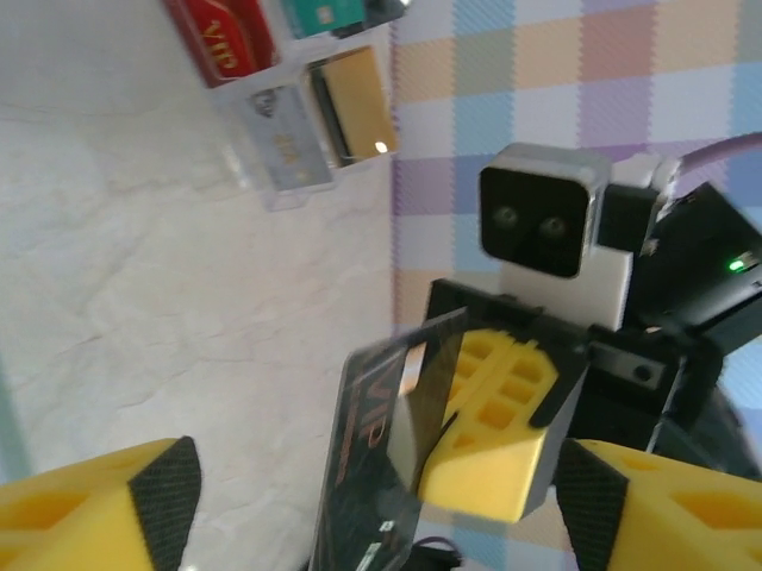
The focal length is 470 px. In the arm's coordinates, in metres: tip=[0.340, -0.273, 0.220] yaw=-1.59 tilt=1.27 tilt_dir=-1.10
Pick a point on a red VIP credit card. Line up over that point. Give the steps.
Red VIP credit card: pixel (226, 35)
Going straight down, the gripper lands at: (353, 460)
Offset right in the picture: about 0.160 m (as if seen from straight overhead; perspective puts the point's pixel left of the landing spot)
Offset up in the picture: about 0.202 m
Picture right, in the arm's axes = (cos(yaw), sin(yaw)) = (cos(-1.59), sin(-1.59)) = (-0.019, -1.000)
Picture up, in the arm's axes = (-sin(yaw), cos(yaw)) = (1.000, -0.019)
Move = offset right * picture right + offset up * picture up = 0.160 * (-0.019, -1.000) + 0.202 * (1.000, -0.019) = (0.199, -0.164) m
Goal = tip + move = (0.340, -0.273) + (0.199, -0.164) = (0.539, -0.437) m
Distance to move = sqrt(0.199^2 + (-0.164)^2) = 0.258 m
Lined up already (within 0.02 m)? 0.258 >= 0.02, so no
